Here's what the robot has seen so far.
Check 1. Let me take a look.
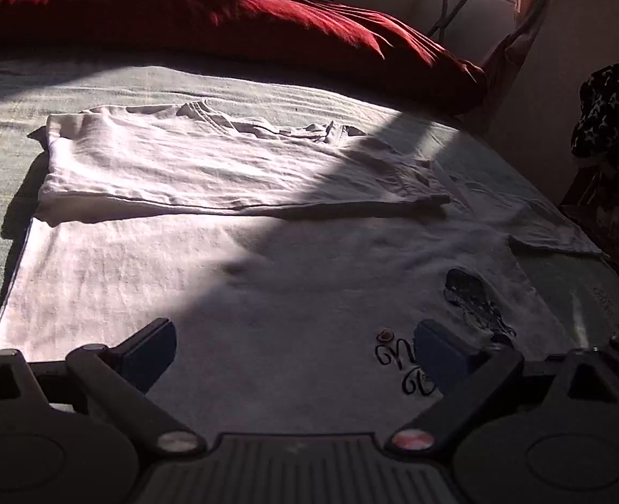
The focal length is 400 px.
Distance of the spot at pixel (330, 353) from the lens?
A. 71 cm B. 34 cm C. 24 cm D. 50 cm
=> C.
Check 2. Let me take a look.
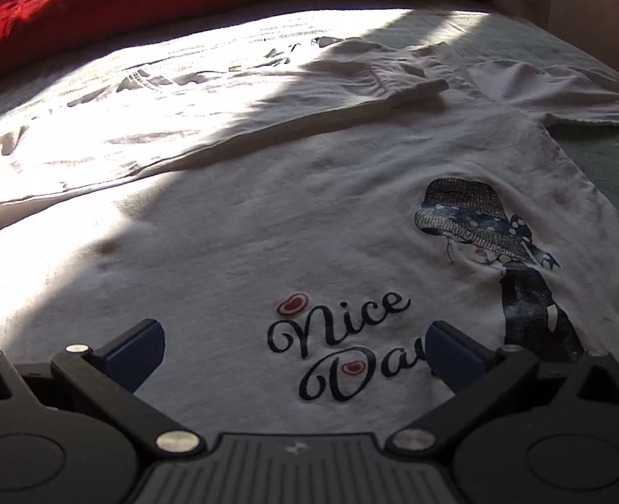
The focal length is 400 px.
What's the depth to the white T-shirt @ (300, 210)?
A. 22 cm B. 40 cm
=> A.
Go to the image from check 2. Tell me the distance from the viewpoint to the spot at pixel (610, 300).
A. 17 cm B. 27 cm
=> A.
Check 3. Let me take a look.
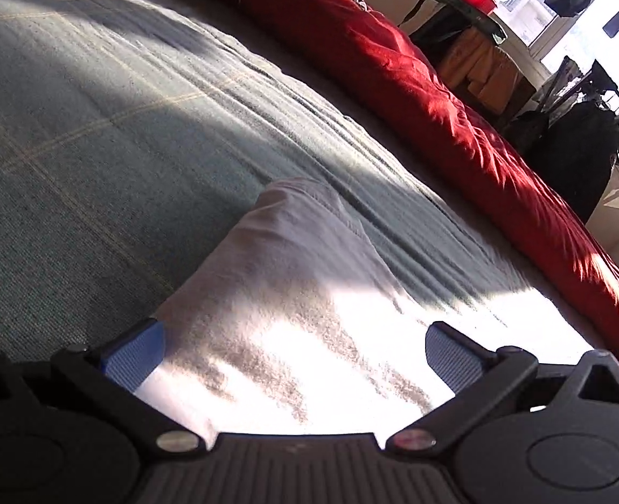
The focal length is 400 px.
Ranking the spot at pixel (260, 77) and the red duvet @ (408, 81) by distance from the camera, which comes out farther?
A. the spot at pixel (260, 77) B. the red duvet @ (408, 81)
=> B.
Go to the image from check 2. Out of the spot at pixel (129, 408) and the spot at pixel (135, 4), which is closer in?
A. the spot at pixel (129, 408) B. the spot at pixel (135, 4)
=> A.
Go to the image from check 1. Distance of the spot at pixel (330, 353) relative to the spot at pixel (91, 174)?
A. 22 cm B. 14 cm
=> A.
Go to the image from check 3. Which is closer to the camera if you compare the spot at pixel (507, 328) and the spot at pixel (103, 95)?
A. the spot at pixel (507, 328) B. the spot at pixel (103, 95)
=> B.
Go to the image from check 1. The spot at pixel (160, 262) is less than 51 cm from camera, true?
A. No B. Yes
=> B.
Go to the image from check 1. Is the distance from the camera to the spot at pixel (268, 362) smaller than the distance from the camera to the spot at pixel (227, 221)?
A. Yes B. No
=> A.
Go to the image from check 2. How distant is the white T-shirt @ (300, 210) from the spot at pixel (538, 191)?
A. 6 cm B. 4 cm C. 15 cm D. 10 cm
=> C.
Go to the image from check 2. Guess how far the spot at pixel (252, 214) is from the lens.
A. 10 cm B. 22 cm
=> B.
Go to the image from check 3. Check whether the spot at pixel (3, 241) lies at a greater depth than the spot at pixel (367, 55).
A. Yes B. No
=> B.
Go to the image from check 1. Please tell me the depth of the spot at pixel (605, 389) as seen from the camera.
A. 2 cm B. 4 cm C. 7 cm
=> C.
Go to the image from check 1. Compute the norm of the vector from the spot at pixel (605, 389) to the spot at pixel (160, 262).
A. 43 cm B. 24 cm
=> B.
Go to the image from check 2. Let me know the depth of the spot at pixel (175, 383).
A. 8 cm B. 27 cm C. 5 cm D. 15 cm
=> D.
